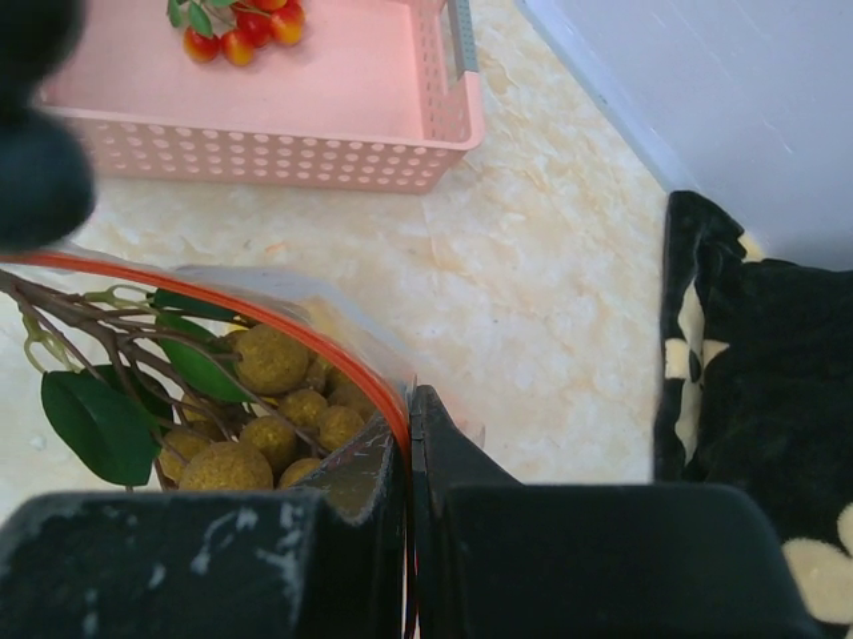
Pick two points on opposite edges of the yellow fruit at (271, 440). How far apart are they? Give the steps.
Actual size ~ 1.8 cm
Edges: (252, 420), (292, 461)
Size in pixels = sqrt((292 - 252)**2 + (461 - 420)**2) = 57 px
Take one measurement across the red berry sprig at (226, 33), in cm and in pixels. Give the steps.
Actual size ~ 8.5 cm
Edges: (184, 33), (303, 33)
Size in pixels = 303 - 184 = 119 px
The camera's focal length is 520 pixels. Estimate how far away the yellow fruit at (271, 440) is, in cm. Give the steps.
Depth = focal length * actual size / size in pixels = 520 * 1.8 / 57 = 16.4 cm
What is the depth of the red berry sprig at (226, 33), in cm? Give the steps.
Depth = focal length * actual size / size in pixels = 520 * 8.5 / 119 = 37.1 cm
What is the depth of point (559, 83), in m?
0.508
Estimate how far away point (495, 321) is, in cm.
42.0
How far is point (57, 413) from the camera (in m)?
0.156
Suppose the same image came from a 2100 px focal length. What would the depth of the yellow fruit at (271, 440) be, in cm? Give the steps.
Depth = focal length * actual size / size in pixels = 2100 * 1.8 / 57 = 66.3 cm
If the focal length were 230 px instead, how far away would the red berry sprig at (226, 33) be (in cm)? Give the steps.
Depth = focal length * actual size / size in pixels = 230 * 8.5 / 119 = 16.4 cm
